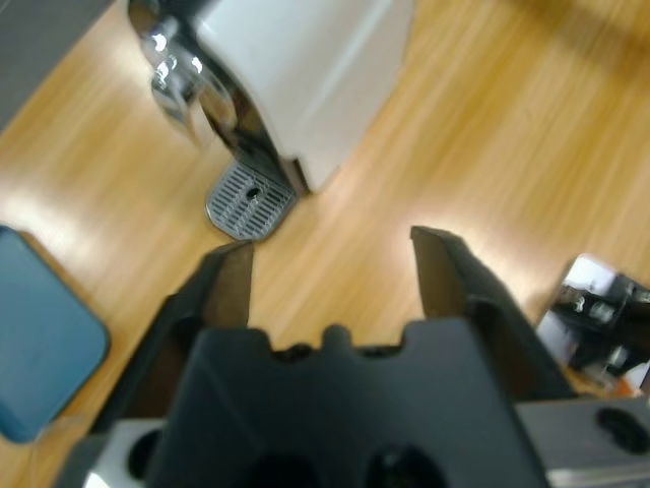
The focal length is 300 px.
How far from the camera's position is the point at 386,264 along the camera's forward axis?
0.329 m

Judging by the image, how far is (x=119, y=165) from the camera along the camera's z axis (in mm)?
368

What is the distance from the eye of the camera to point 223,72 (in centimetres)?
17.0

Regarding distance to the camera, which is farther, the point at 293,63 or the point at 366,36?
the point at 366,36

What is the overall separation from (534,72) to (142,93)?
19.10 inches

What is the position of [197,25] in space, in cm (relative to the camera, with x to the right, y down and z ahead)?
(-6.5, -11.4, 14.3)

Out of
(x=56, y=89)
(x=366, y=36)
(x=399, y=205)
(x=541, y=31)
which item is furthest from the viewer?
(x=56, y=89)

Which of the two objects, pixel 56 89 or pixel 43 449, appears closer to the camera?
pixel 43 449

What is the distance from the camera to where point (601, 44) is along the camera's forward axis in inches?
14.01

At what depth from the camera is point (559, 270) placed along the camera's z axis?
31.6 centimetres

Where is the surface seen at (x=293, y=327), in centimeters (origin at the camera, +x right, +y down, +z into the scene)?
(-4.2, 6.9, 32.5)

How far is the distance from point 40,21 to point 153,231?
192.4cm

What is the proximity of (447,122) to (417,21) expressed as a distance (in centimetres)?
14.5

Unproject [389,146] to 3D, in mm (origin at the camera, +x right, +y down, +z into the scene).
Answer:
(67, -136, 351)

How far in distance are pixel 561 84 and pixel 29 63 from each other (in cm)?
204.3

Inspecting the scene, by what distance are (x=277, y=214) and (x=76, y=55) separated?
381 millimetres

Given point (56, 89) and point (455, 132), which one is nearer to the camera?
point (455, 132)

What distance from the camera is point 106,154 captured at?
0.371 meters

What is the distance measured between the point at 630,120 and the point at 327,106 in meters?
0.365

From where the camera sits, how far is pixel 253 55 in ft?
0.523

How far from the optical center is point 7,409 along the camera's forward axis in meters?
0.328

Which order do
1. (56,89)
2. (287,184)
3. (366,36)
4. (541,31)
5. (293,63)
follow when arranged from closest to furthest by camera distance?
1. (293,63)
2. (366,36)
3. (287,184)
4. (541,31)
5. (56,89)

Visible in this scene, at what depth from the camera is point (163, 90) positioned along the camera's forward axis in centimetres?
17.4
